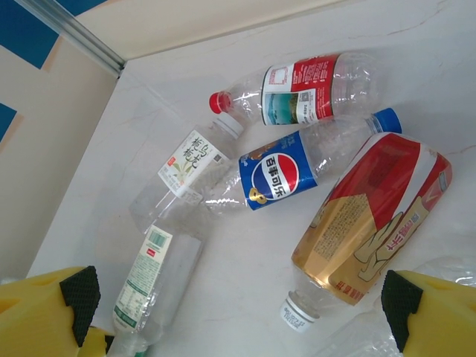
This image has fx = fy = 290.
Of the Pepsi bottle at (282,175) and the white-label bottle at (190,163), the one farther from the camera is the white-label bottle.
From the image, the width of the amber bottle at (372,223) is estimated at 7 centimetres.
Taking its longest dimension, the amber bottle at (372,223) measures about 18 centimetres.
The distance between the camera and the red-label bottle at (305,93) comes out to 33 centimetres.
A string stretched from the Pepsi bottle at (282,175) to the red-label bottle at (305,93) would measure 10 centimetres.
